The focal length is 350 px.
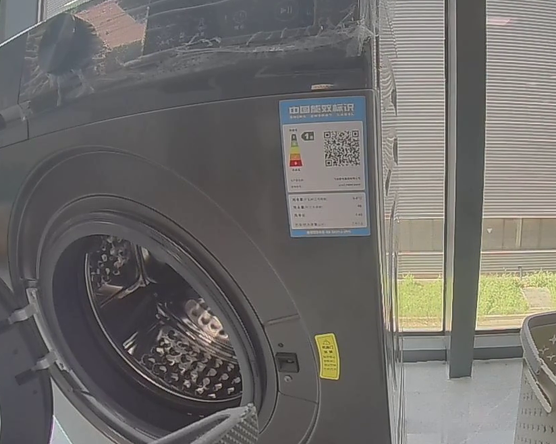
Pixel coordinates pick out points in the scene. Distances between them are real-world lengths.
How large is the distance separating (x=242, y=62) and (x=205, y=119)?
0.057 meters

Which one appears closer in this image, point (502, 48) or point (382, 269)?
point (382, 269)

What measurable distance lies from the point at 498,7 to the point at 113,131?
2.912 ft

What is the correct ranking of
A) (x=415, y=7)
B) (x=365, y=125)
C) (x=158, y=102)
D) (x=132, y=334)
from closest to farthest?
(x=365, y=125)
(x=158, y=102)
(x=132, y=334)
(x=415, y=7)

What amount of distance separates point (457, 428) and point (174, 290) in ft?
2.381

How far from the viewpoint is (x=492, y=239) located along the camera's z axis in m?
0.858

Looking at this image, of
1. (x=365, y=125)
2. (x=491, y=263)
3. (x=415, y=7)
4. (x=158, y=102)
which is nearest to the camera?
(x=365, y=125)

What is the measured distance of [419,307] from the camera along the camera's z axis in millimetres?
984

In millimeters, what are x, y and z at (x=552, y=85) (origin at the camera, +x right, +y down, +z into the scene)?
(671, -376, 683)

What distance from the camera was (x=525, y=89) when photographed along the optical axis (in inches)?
28.18

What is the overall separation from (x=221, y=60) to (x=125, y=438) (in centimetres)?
55.4

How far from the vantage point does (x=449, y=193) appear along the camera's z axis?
2.518 ft

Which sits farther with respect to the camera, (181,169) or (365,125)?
(181,169)

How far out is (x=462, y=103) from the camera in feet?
2.175

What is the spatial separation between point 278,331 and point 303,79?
0.768 ft

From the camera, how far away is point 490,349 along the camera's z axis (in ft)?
2.835

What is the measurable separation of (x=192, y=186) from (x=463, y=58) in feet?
2.080

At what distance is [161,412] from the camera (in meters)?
0.520

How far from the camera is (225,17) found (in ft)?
0.885

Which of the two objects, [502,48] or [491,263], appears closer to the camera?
[502,48]

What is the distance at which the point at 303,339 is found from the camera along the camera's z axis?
34.1cm

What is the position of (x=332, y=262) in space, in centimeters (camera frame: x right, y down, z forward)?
(4.6, 3.5, 30.0)

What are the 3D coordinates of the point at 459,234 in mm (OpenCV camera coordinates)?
(415, 29, 740)
